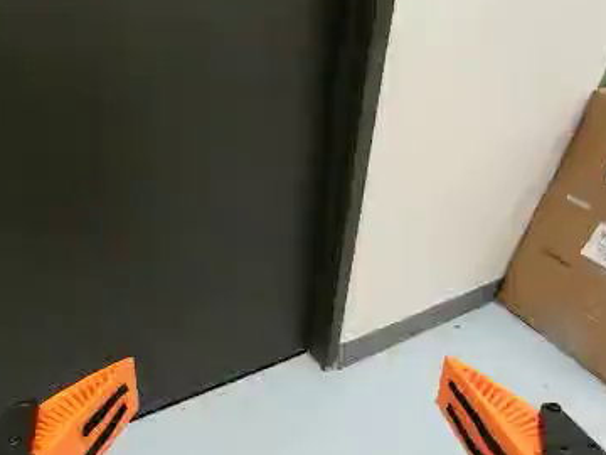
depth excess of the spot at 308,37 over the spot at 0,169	11.5 cm
